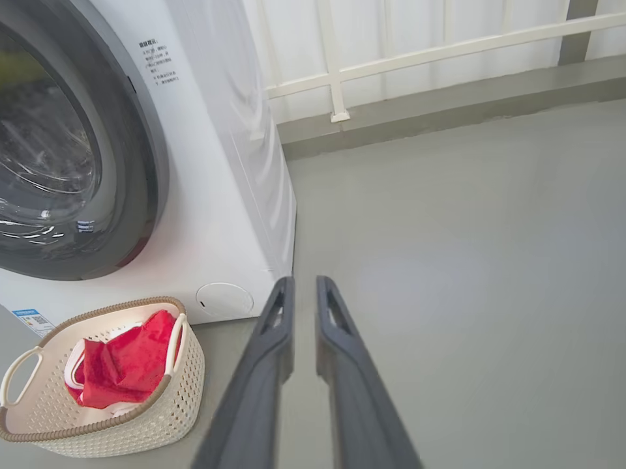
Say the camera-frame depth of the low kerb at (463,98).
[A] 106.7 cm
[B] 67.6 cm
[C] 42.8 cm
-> A
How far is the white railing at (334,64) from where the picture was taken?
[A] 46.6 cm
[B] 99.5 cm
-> B
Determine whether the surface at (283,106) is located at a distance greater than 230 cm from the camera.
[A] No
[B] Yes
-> A
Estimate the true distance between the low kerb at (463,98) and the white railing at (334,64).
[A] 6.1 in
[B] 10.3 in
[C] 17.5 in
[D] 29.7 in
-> C
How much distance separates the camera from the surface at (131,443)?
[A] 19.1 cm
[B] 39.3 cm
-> B
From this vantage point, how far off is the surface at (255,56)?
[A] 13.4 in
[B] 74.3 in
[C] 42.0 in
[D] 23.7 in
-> D
